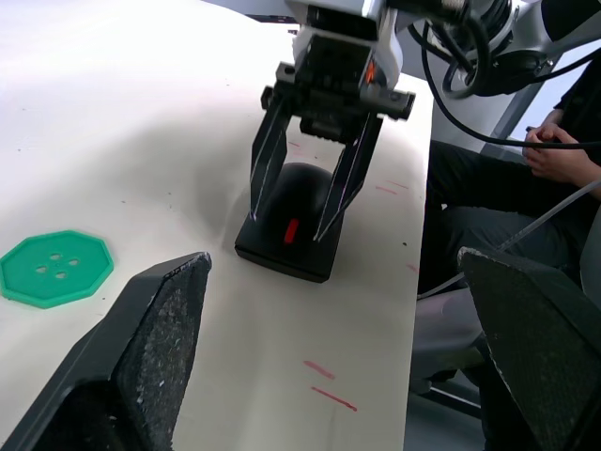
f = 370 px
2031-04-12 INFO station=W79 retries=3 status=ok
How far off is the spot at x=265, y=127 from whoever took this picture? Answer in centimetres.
Its depth is about 21.0 centimetres.
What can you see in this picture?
Robot grippers, a black object, a green octagonal piece, a white table, cables, a seated person
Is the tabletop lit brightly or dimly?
It's brightly lit, with the far part of the white surface looking almost washed out.
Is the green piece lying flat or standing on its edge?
It's lying flat on the white table.
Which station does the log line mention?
W79
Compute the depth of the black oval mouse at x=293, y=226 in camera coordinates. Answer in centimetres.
It's about 23.3 centimetres away.
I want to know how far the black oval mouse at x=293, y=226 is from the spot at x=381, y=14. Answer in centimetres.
approx 12.4 centimetres
